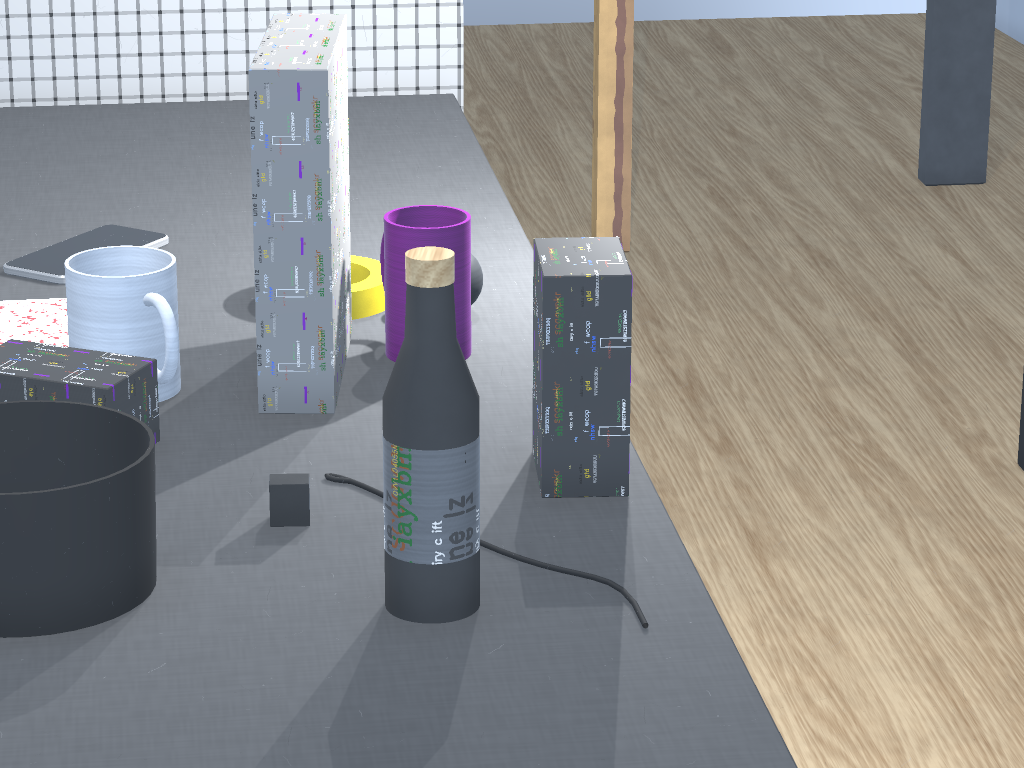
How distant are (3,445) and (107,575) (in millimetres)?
163

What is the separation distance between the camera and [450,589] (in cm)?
176.2

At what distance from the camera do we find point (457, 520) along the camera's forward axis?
1749mm

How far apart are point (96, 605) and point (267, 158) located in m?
0.437

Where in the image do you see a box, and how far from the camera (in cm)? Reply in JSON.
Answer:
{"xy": [581, 366], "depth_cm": 193.7}

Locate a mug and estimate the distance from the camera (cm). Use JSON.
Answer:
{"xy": [126, 307], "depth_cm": 211.2}

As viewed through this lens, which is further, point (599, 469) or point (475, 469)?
point (599, 469)

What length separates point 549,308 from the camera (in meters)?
1.921

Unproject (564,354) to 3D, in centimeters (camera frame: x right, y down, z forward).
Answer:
(3.6, -2.0, 193.3)

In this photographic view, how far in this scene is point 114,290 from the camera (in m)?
2.106

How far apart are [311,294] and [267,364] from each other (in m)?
0.064

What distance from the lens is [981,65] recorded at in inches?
206.65

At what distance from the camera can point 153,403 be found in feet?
6.725

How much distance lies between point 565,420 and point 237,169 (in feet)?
3.057

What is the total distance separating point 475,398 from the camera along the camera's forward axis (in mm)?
1741

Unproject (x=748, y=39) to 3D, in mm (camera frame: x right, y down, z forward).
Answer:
(542, -790, 6516)

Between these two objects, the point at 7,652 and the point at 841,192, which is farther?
the point at 841,192

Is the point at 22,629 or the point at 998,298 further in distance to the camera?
the point at 998,298

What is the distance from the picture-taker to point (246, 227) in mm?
2603
